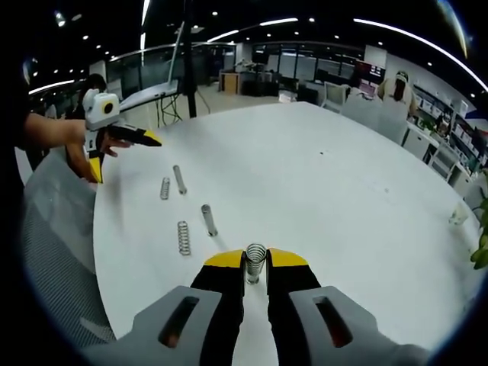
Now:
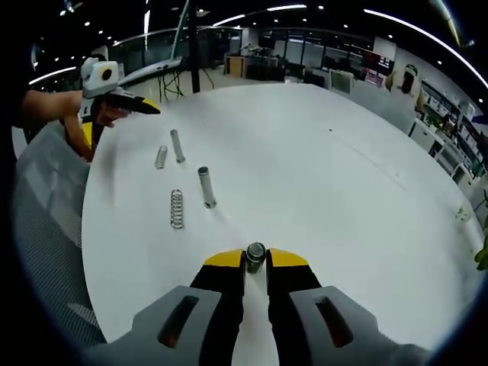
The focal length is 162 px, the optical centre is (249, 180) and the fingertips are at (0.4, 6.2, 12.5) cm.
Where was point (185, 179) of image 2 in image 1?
[188, 209]
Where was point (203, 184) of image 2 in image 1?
[205, 218]
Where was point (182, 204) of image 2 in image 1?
[188, 234]
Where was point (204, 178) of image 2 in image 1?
[207, 214]
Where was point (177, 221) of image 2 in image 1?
[185, 248]
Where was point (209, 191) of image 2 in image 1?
[211, 223]
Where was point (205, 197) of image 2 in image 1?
[208, 227]
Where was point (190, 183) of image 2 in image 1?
[192, 212]
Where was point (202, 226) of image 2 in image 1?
[207, 252]
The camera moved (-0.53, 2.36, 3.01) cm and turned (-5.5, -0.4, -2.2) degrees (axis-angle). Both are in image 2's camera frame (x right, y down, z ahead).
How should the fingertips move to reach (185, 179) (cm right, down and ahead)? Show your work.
In image 1: (188, 209)
Lens distortion: too large to triangulate
Estimated depth ≈ 23.2 cm
Right of the camera ≈ -9.8 cm
Down from the camera ≈ -0.1 cm
From the fingertips = (right, down, depth) - fingertips = (-9.8, -0.1, 23.2) - (0.4, 6.2, 12.5) = (-10.2, -6.3, 10.7) cm
Between the fingers? no
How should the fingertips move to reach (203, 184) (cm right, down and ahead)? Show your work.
In image 1: (205, 218)
Lens distortion: too large to triangulate
Estimated depth ≈ 17.0 cm
Right of the camera ≈ -5.1 cm
Down from the camera ≈ 0.4 cm
From the fingertips = (right, down, depth) - fingertips = (-5.1, 0.4, 17.0) - (0.4, 6.2, 12.5) = (-5.5, -5.8, 4.5) cm
Between the fingers? no
